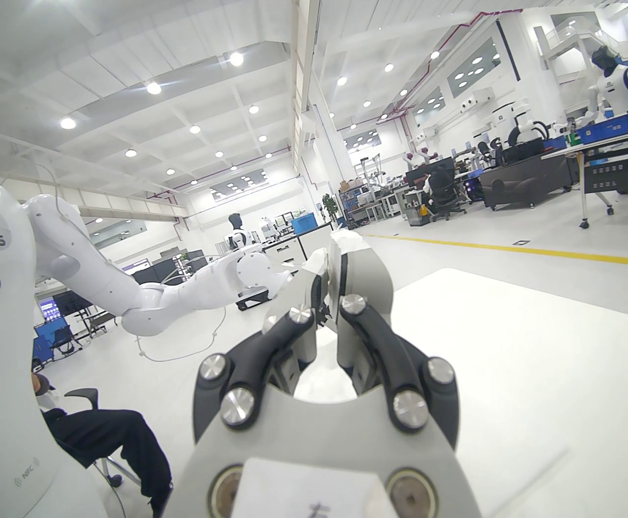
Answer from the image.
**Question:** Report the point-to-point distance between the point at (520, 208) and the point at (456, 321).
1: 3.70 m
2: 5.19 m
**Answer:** 1

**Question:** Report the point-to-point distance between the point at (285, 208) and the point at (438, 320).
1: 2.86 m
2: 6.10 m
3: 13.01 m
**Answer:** 2

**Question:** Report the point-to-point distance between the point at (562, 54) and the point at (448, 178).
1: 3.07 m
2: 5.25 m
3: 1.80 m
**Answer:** 1

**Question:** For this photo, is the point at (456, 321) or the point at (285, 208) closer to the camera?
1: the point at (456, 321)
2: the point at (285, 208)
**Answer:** 1

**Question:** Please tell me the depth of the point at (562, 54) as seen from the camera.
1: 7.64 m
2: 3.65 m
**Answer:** 2

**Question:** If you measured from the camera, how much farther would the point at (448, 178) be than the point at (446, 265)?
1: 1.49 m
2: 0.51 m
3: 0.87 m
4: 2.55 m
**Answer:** 1

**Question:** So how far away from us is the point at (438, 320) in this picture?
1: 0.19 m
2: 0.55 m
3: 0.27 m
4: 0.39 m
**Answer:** 2

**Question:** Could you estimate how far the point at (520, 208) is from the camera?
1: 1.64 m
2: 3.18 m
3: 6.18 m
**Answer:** 2

